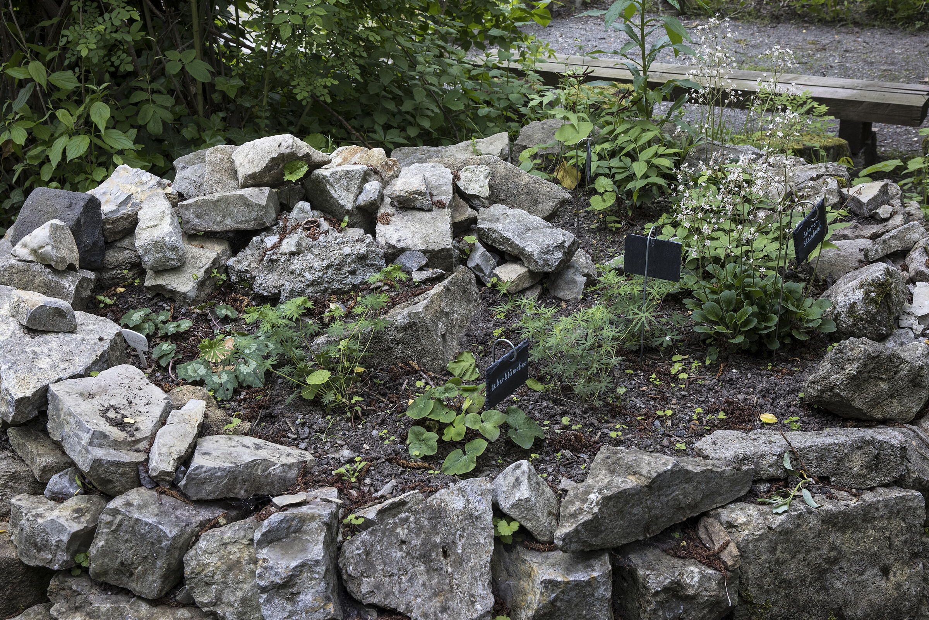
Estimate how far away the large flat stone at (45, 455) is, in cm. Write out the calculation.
Edge pixels: (8, 428), (49, 480)
True size ≈ 29.0 cm
Apparent size = sqrt((49 - 8)^2 + (480 - 428)^2) = 66 px
Focal length ≈ 670 px
Distance = focal length * true size / apparent size = 670 * 29.0 / 66 = 294.4 cm
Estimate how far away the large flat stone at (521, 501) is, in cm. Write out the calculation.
Edge pixels: (499, 474), (552, 540)
True size ≈ 32.2 cm
Apparent size = sqrt((552 - 499)^2 + (540 - 474)^2) = 85 px
Distance = focal length * true size / apparent size = 670 * 32.2 / 85 = 253.8 cm
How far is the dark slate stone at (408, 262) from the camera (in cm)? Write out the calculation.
Edge pixels: (401, 270), (422, 252)
True size ≈ 15.9 cm
Apparent size = sqrt((422 - 401)^2 + (270 - 252)^2) = 28 px
Distance = focal length * true size / apparent size = 670 * 15.9 / 28 = 380.5 cm
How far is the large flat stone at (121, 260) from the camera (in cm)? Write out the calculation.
Edge pixels: (113, 241), (123, 283)
True size ≈ 25.9 cm
Apparent size = sqrt((123 - 113)^2 + (283 - 241)^2) = 43 px
Distance = focal length * true size / apparent size = 670 * 25.9 / 43 = 403.6 cm
